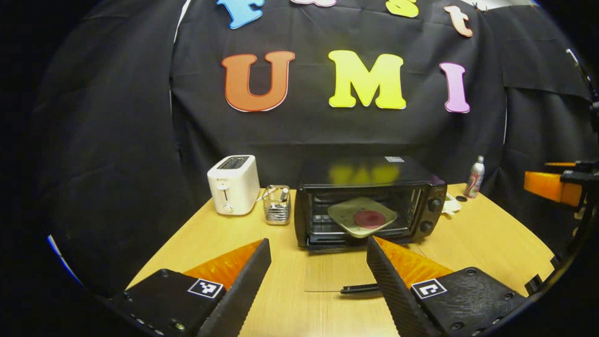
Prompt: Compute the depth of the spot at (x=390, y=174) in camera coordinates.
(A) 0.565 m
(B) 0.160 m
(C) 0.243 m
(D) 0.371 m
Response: (D) 0.371 m

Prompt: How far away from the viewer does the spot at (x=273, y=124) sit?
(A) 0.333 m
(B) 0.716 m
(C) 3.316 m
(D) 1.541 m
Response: (B) 0.716 m

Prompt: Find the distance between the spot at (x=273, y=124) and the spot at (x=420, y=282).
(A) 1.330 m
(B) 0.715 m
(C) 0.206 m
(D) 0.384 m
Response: (B) 0.715 m

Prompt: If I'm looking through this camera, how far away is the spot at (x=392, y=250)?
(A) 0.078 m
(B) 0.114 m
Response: (B) 0.114 m

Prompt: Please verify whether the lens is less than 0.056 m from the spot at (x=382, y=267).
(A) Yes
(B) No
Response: (B) No

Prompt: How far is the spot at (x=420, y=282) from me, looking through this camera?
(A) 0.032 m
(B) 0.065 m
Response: (B) 0.065 m

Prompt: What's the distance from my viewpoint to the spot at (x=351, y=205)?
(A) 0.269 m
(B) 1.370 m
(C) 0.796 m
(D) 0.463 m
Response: (D) 0.463 m

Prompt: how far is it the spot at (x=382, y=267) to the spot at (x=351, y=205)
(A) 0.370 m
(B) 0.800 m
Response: (A) 0.370 m

